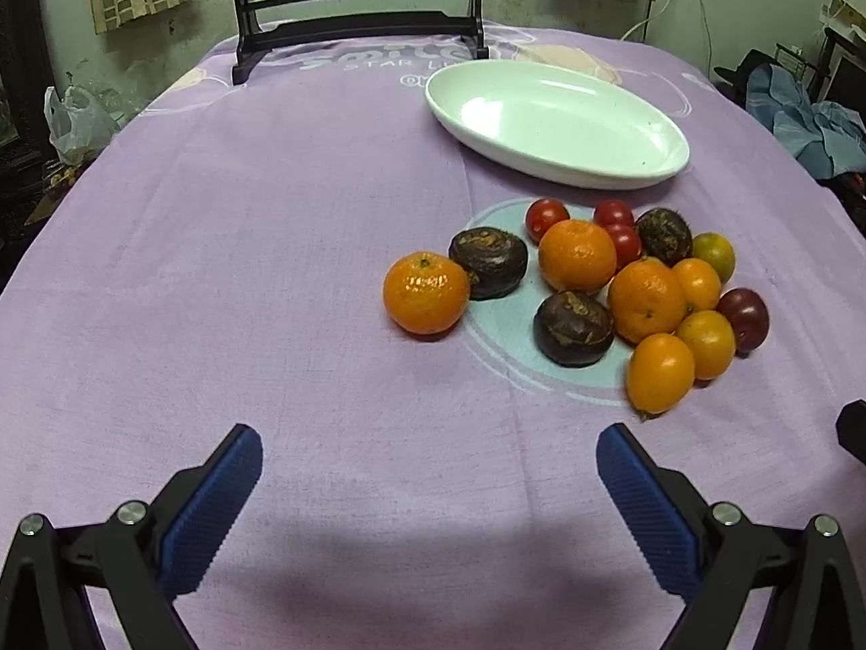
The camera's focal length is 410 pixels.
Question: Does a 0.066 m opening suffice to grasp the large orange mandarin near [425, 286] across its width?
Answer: yes

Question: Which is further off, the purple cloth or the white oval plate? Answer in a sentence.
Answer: Comparing the purple cloth with the white oval plate, the object at greater depth is the white oval plate.

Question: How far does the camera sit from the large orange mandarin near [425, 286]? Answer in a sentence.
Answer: The photo places the large orange mandarin near [425, 286] at a depth of 0.195 m.

